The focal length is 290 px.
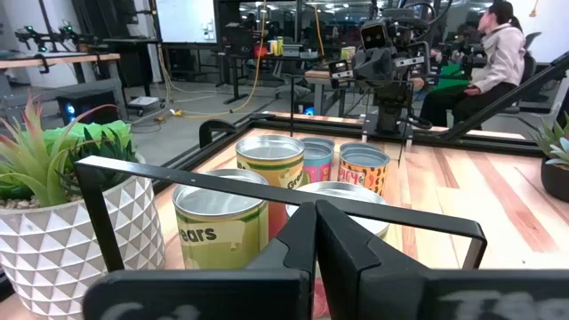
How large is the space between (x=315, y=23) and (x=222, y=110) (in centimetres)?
169.6

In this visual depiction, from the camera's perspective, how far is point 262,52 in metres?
3.58

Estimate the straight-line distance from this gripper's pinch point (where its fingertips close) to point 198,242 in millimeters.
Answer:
108

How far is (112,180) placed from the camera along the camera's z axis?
25.2 cm

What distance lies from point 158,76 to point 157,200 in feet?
13.99

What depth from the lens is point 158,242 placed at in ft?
1.02

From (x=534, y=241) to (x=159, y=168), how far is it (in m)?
0.47

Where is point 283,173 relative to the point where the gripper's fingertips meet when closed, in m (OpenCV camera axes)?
(-0.014, -0.009, 0.155)

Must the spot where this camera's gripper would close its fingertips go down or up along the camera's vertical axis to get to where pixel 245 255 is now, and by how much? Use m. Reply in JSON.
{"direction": "down", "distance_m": 0.045}

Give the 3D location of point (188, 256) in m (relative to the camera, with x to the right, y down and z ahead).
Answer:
(-0.068, 0.064, 0.197)

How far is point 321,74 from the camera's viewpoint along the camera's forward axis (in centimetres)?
200.1

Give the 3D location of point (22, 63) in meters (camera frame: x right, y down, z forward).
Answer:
(-1.762, -0.662, 1.899)

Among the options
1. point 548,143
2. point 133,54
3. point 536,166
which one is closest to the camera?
point 548,143

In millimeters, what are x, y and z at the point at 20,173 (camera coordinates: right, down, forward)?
(-201, 8, 215)

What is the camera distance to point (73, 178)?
236 millimetres

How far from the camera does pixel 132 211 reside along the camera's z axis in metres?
0.26

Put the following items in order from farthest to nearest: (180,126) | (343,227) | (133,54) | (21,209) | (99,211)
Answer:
1. (133,54)
2. (180,126)
3. (21,209)
4. (99,211)
5. (343,227)

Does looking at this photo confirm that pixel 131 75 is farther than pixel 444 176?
Yes

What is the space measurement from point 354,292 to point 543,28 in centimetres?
413.2

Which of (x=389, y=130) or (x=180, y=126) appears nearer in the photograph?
(x=389, y=130)

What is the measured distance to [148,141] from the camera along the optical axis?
117.82 inches

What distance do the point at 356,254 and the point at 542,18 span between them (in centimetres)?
412.7

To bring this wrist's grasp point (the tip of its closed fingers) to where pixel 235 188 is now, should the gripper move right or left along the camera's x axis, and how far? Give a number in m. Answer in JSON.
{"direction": "left", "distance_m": 0.033}

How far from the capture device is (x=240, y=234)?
0.19 meters

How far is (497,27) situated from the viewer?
2118mm

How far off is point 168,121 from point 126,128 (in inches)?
143.24

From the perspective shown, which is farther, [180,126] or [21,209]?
[180,126]
